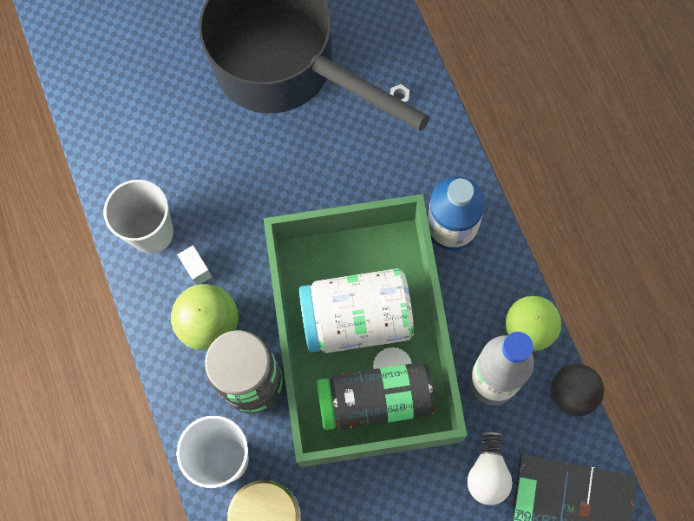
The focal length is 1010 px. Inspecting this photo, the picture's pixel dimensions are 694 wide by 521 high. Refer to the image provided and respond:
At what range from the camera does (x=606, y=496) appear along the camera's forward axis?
1.198 m

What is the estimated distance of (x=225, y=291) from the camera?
1.298 metres

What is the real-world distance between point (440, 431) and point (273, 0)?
2.060ft

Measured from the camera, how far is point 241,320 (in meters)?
1.286

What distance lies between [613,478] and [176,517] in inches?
43.89

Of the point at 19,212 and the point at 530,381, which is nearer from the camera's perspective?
the point at 530,381

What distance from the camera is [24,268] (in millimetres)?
2211

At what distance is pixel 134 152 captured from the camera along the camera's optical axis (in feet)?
4.442

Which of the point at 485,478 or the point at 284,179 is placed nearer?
the point at 485,478

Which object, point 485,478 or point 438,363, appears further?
point 438,363

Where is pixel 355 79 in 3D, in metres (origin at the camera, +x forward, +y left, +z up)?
(1.258, -0.010, 0.226)

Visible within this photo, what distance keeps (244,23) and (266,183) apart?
239 millimetres

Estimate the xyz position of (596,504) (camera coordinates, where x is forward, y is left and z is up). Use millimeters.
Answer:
(1195, -296, -290)

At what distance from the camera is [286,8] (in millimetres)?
1403

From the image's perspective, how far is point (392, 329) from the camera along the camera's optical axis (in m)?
1.201

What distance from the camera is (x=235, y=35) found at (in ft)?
4.572

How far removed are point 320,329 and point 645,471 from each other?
112.9 centimetres
